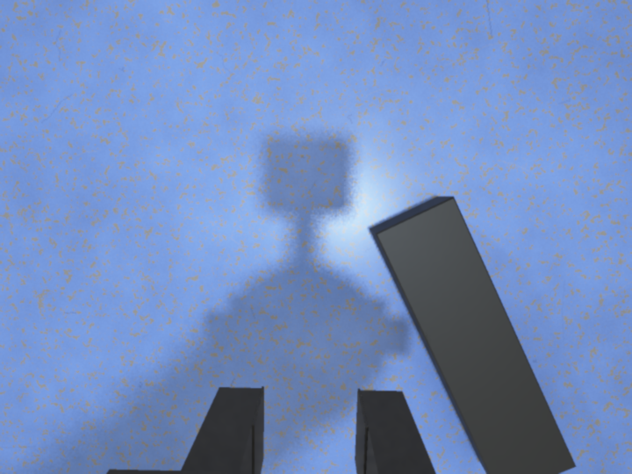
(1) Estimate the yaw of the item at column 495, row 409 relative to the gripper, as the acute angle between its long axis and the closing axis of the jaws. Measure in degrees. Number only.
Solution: 63
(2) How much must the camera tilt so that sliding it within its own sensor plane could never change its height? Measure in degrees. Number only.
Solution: 6
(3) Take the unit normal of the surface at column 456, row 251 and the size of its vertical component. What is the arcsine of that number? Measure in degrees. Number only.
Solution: 90
